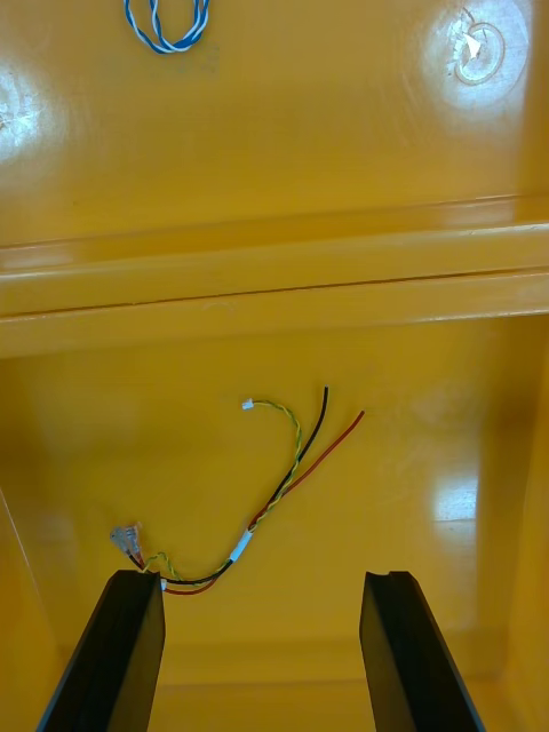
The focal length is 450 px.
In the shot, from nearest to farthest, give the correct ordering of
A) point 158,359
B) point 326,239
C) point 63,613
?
point 326,239, point 158,359, point 63,613

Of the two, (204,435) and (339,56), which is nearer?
(339,56)

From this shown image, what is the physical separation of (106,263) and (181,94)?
3.49 inches

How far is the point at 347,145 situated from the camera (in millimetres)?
193

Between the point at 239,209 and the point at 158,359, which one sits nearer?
the point at 239,209

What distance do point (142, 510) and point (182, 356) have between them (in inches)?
3.96

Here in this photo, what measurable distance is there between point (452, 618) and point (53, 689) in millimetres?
270

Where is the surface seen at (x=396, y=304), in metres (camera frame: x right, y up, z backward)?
(0.044, 0.021, -0.152)

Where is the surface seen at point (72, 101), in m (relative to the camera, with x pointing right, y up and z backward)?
(-0.081, 0.112, -0.189)

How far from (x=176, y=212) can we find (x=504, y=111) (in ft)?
0.48

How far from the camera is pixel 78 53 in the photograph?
0.18m

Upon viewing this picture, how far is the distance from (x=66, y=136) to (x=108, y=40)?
41mm

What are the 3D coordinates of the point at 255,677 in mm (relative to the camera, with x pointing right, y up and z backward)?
(-6, -219, -314)

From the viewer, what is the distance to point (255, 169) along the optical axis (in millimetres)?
197

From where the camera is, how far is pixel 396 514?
0.26 metres

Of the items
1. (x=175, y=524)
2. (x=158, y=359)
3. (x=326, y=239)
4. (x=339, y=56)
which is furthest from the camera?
(x=175, y=524)

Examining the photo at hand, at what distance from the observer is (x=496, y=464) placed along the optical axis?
0.814 ft

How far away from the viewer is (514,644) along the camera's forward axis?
0.29 meters

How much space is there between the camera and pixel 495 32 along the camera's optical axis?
177mm

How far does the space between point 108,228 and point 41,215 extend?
31 millimetres

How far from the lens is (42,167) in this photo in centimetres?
19.9

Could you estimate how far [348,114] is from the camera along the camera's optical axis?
18.8 centimetres

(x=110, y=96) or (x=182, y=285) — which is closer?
(x=182, y=285)
